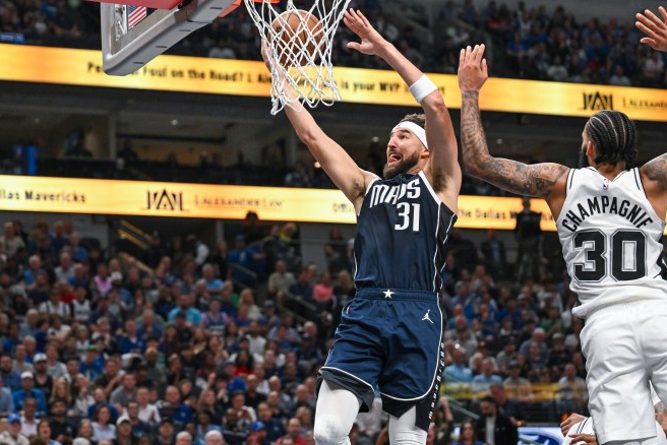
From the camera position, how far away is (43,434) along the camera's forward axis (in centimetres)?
1552

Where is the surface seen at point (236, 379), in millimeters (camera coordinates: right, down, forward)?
(-1547, 2504, 19111)

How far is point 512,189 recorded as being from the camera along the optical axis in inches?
253

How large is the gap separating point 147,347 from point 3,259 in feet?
15.7

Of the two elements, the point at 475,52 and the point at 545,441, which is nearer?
the point at 475,52

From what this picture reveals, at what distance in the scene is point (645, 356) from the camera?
5.95m

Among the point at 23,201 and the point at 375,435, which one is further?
the point at 23,201

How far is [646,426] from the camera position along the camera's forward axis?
5.91 m

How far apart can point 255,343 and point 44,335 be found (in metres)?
3.66

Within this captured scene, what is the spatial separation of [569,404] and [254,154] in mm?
20147

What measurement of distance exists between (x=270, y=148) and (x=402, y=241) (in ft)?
103

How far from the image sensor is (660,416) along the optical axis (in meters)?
7.32

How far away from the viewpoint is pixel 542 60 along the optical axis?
1331 inches

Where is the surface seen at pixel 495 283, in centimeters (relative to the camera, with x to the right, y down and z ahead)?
(387, 147, 2851)

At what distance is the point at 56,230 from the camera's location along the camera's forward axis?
2527 cm

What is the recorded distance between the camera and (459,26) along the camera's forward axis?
34.8 meters

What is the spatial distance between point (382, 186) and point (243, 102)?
79.6 ft

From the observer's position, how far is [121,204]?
29.7 m

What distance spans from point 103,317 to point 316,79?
1328cm

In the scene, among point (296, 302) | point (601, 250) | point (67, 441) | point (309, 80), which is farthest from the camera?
point (296, 302)

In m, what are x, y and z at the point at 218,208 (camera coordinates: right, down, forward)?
(-2.96, -0.35, 30.86)

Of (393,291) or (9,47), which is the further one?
(9,47)

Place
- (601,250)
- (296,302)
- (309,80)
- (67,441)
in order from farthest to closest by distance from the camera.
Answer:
(296,302) > (67,441) > (309,80) > (601,250)
